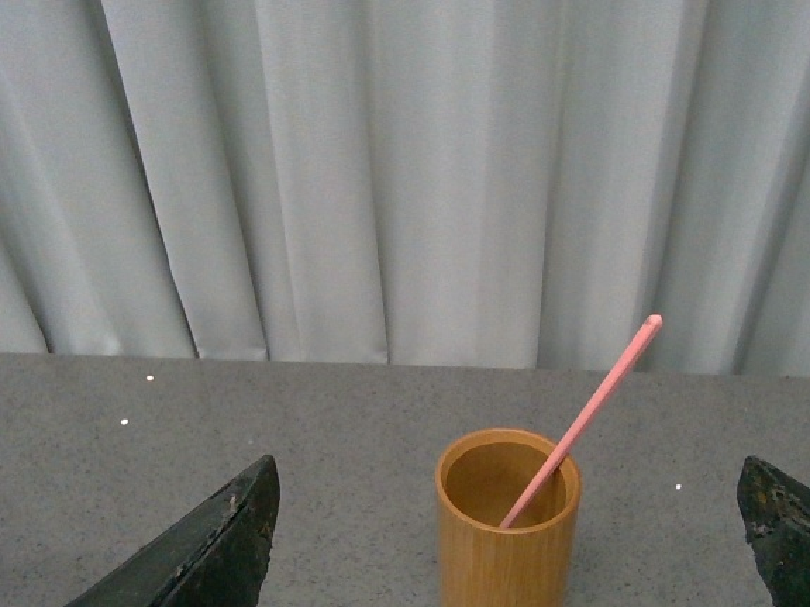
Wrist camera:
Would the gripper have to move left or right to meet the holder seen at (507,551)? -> Right
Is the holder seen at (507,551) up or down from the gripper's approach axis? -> Down
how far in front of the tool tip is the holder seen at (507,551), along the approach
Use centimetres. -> 11.8 cm
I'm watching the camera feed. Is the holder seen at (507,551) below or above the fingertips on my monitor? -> Below
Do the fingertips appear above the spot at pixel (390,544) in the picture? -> Yes
